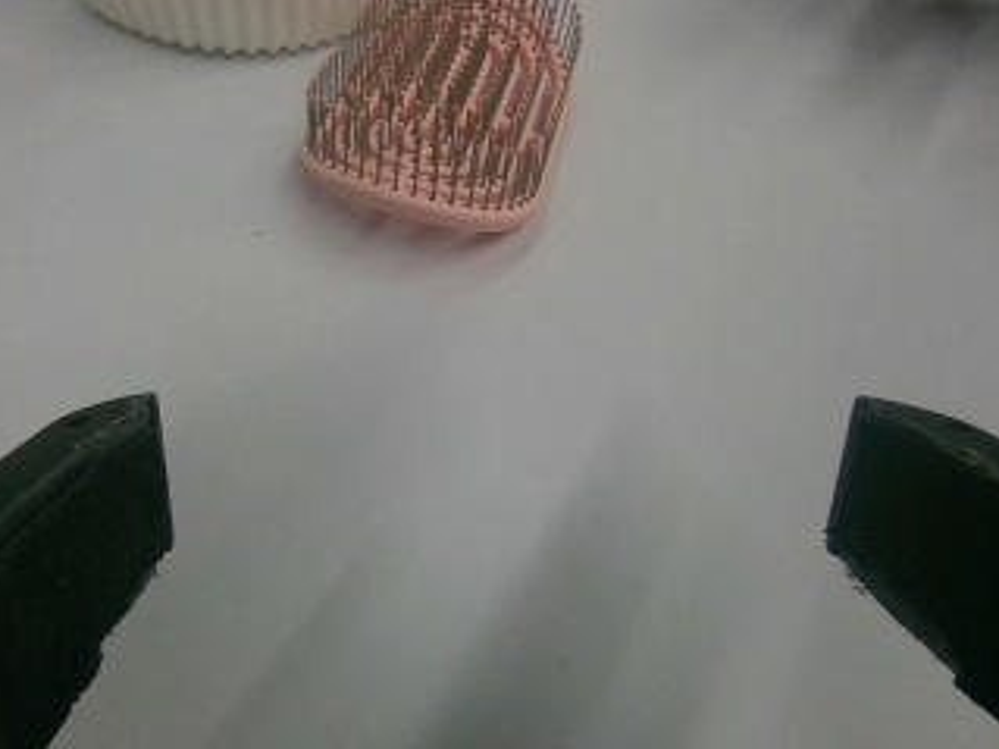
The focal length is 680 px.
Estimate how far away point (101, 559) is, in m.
0.071
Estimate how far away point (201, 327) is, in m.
0.169
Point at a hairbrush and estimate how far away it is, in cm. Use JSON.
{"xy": [439, 86], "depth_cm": 21.2}
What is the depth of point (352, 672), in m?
0.128
